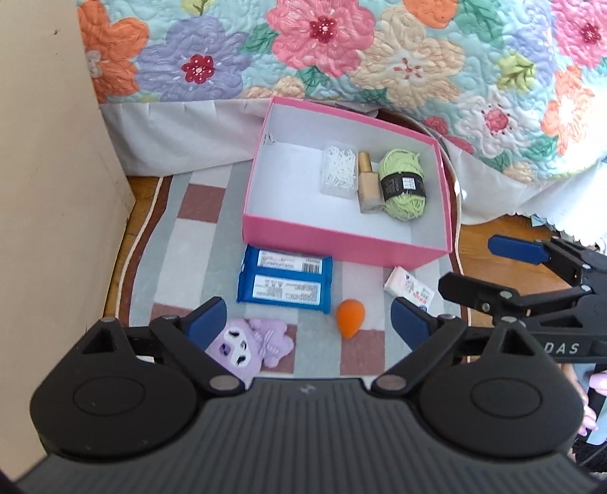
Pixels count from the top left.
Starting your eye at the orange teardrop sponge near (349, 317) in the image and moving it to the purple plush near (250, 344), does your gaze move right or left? left
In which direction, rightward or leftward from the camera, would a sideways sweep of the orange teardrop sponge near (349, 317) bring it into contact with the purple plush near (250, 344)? leftward
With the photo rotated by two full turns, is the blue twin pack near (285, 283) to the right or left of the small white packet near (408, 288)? left
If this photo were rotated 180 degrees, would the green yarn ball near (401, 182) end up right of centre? no
